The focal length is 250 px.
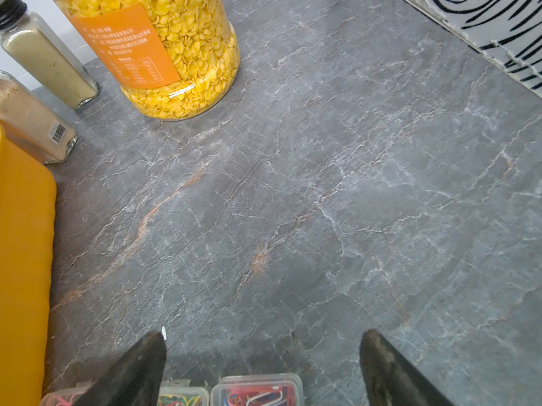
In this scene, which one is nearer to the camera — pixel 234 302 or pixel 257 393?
pixel 257 393

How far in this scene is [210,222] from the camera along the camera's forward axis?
20.8cm

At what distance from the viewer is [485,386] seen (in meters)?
0.138

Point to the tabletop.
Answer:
(336, 174)

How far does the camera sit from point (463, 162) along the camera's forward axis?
0.192m

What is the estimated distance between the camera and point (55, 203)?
0.241m

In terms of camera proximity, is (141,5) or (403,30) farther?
(403,30)

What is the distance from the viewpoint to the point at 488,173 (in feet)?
0.608

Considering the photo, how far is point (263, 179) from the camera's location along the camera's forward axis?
0.217 m

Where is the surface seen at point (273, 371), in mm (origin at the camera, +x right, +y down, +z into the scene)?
(1, 101, 157)

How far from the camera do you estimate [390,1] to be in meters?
0.284

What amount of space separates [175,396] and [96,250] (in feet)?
0.467

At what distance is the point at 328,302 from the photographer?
0.168 meters

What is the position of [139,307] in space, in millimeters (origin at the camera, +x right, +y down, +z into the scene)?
(-104, 77, 188)

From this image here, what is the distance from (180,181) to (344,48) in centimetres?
21.6

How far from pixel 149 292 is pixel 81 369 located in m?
0.068

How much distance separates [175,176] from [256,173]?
8.1cm

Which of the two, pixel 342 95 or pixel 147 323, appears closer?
pixel 147 323
